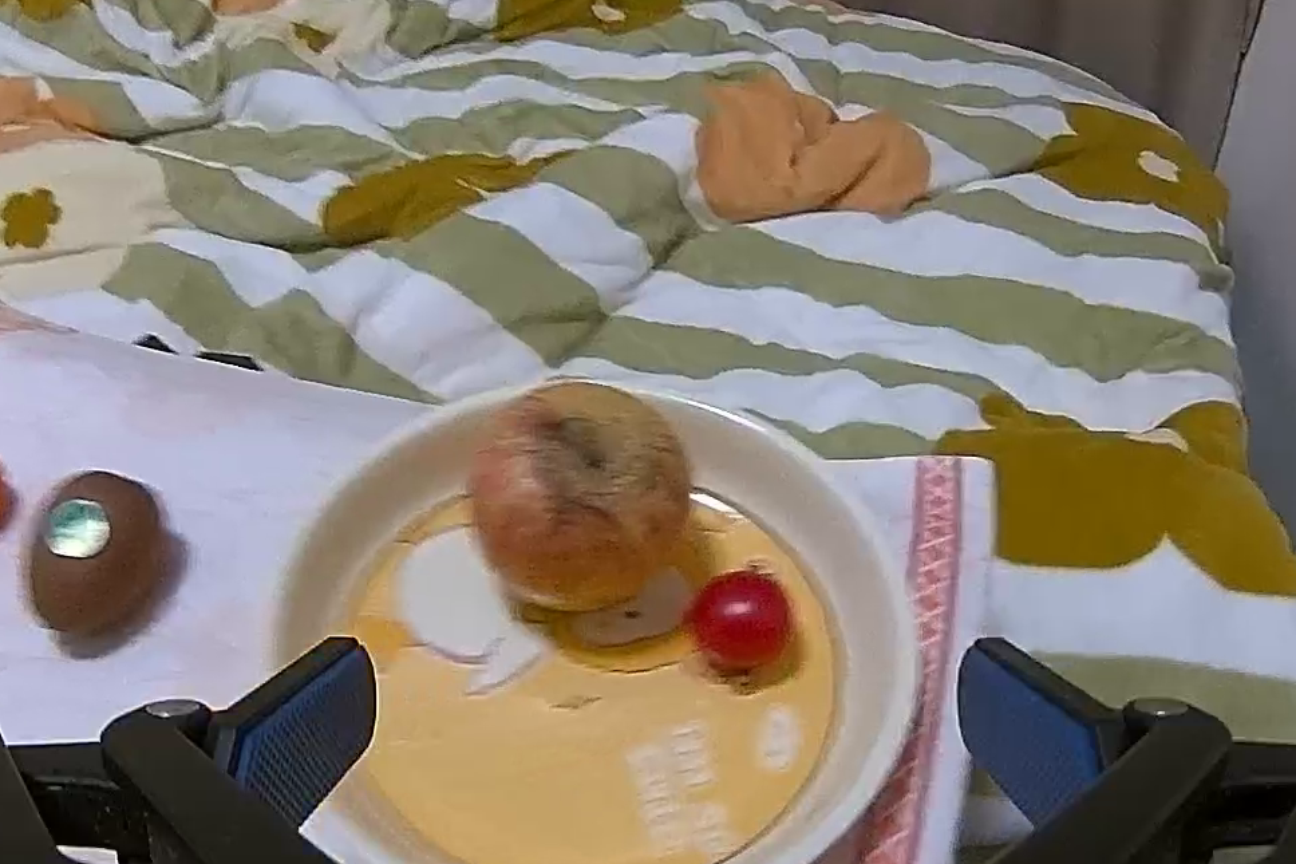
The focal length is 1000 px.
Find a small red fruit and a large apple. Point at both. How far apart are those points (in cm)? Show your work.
Small red fruit: at (743, 619), depth ≈ 30.0 cm
Large apple: at (580, 516), depth ≈ 28.5 cm
Difference across the image ≈ 5.9 cm
Depth difference = 30.0 − 28.5 = 1.5 cm
Total distance = √(difference across the image² + depth difference²) = √(5.9² + 1.5²) = 6.1 cm
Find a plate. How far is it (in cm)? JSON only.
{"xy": [881, 663], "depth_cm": 29.2}
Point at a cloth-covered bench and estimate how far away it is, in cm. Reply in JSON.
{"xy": [218, 449], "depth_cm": 37.6}
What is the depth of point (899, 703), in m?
0.273
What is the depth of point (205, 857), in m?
0.065
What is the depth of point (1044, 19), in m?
1.277
